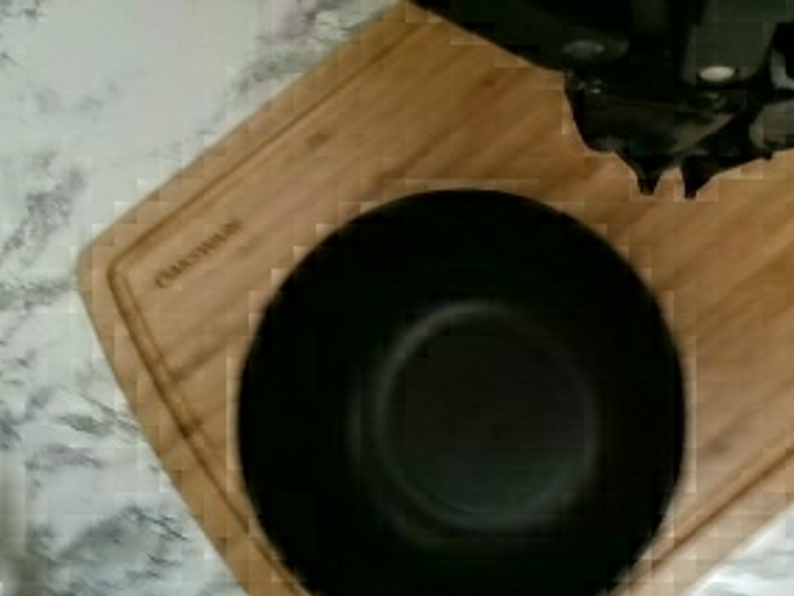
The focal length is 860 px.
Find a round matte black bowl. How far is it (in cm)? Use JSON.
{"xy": [462, 398], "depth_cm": 38.3}
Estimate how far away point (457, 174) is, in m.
0.406
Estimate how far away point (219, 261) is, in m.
0.409
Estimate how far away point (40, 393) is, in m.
0.428
